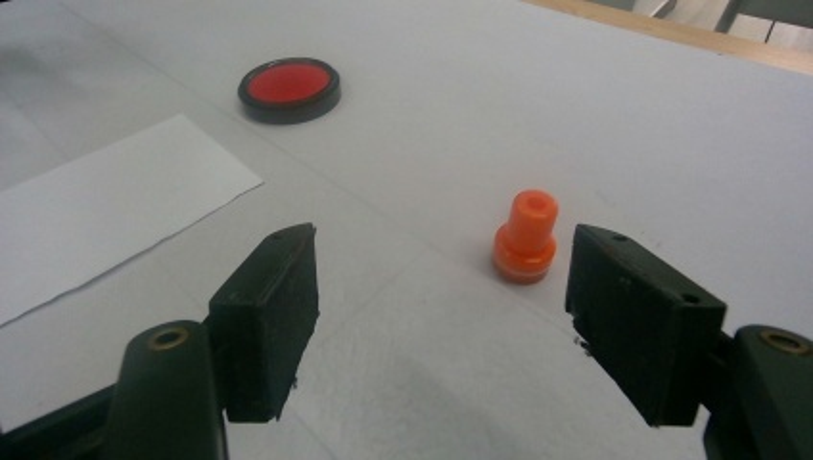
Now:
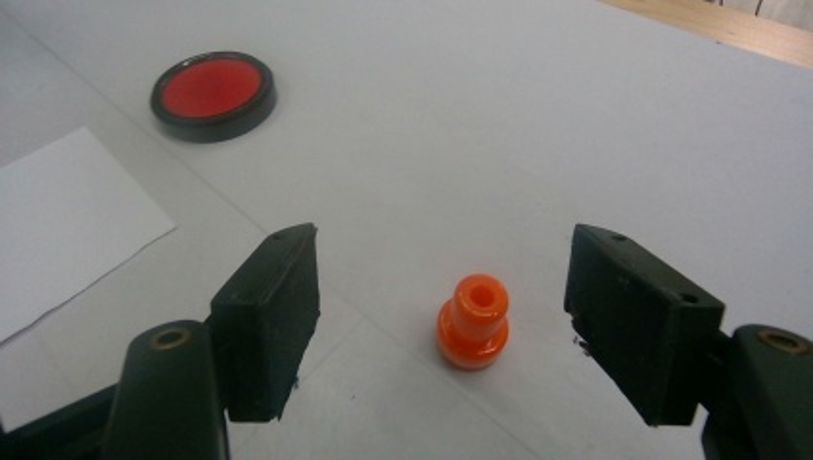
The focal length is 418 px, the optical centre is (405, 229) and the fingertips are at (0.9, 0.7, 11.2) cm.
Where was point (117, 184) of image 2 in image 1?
[211, 153]
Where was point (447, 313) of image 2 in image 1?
[503, 232]
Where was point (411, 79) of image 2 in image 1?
[455, 82]
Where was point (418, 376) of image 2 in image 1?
[478, 287]
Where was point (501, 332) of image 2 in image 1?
[550, 247]
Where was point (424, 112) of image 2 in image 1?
[468, 105]
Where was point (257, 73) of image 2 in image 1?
[327, 74]
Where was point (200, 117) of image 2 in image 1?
[278, 103]
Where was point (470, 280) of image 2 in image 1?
[525, 193]
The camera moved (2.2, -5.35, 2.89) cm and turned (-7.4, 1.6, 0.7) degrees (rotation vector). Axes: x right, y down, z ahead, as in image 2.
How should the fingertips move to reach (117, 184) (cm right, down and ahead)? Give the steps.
Match in image 1: (211, 153)
Lens distortion: small
With the camera's turn undone = (211, 153) rotated by (7.4, -1.6, -0.7) degrees = (189, 97)
Shift in y = 97 − 184 = -87 px
Pixels from centre = 97 − 229 = -132 px
Depth = (focal length × move down − pixels from centre × move ahead) / shift = (418 × (-5.35) − (-132) × 2.89) / (-87) = (-2236.3 − (-381.48)) / (-87) = -1854.82 / (-87) = 21.3 cm
Right of the camera ≈ -14.8 cm
Down from the camera ≈ -2.3 cm
From the fingertips = (right, down, depth) − fingertips = (-14.8, -2.3, 21.3) − (0.9, 0.7, 11.2) = (-15.7, -3.0, 10.1) cm
Between the fingers? no
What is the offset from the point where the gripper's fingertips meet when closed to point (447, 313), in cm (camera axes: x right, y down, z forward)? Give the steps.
Match in image 1: (503, 232)
Lens distortion: small
With the camera's turn undone = (503, 232) rotated by (7.4, -1.6, -0.7) degrees = (491, 177)
Shift in y = 177 − 313 = -136 px
Pixels from centre = 177 − 229 = -52 px
Depth = (focal length × move down − pixels from centre × move ahead) / shift = (418 × (-5.35) − (-52) × 2.89) / (-136) = (-2236.3 − (-150.28)) / (-136) = -2086.02 / (-136) = 15.3 cm
Right of the camera = (x − centre x) × depth / focal length = (447 − 405) × 15.3 / 418 = 1.5 cm
Down from the camera = (y − centre y) × depth / focal length = (313 − 229) × 15.3 / 418 = 3.1 cm
From the fingertips = (right, down, depth) − fingertips = (1.5, 3.1, 15.3) − (0.9, 0.7, 11.2) = (0.6, 2.4, 4.1) cm
Between the fingers? no
